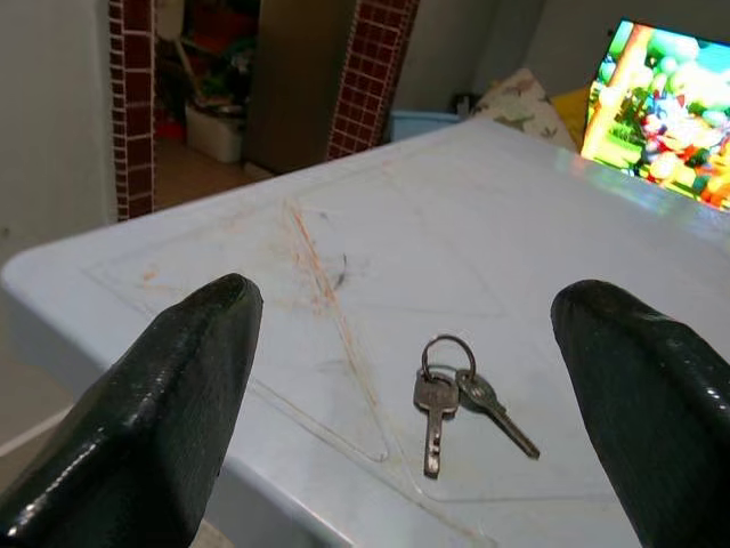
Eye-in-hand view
Q1. how far away is point (697, 457) from the camera in this shot
A1. About 6.0 centimeters.

Q2. In this photo, does point (180, 369) lie less than 10 centimeters from the point the shot was taken from?
A2. Yes.

Q3. What distance is point (577, 307) from the camera at?
A3. About 9.2 centimeters.

